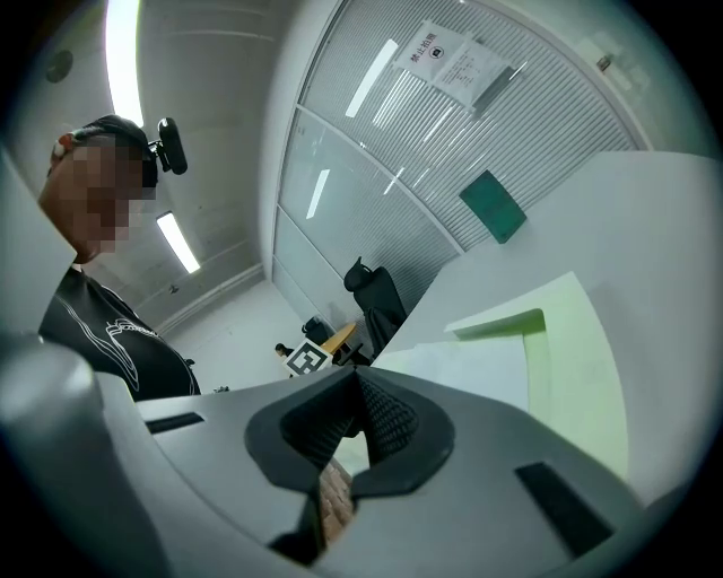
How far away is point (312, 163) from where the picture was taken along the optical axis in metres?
1.25

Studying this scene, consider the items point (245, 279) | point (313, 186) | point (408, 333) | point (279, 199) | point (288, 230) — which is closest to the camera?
point (408, 333)

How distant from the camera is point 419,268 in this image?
1.17m

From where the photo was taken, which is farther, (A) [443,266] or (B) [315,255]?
(B) [315,255]

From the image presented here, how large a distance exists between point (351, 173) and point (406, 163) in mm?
428

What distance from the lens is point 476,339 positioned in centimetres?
28.8

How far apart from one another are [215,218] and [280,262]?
5.359ft

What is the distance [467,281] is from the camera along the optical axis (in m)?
0.57

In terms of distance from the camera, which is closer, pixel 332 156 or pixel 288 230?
pixel 332 156

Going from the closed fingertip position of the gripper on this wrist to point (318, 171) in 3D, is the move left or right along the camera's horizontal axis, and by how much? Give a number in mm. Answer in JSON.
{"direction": "left", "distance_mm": 348}

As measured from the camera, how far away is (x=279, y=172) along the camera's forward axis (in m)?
1.52

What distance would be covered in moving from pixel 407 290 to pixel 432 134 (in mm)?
1063

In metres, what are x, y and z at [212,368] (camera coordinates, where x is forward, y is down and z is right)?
(2.772, 1.751, -3.132)

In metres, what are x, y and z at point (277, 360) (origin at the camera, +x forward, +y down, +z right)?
(3.329, 1.607, -1.789)

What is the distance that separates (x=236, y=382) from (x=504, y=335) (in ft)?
14.22

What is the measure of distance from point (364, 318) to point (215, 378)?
11.685ft

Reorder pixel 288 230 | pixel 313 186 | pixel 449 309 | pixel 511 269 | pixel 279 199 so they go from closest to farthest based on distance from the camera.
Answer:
pixel 511 269
pixel 449 309
pixel 313 186
pixel 279 199
pixel 288 230

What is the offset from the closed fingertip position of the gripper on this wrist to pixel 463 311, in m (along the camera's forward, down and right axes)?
(0.330, 0.016, 0.299)

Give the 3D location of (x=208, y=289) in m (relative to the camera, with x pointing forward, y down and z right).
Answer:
(3.306, 0.071, -3.622)

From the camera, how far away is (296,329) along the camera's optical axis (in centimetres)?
370.3

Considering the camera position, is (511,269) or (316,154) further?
(316,154)

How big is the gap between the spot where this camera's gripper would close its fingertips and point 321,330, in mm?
3087

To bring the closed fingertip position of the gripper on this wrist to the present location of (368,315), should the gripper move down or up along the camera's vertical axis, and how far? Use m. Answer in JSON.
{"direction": "down", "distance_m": 0.144}

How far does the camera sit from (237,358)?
3.05 m

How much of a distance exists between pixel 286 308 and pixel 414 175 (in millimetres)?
3732

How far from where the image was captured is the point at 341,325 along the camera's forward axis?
2.51 m

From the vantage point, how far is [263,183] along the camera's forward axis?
1856mm
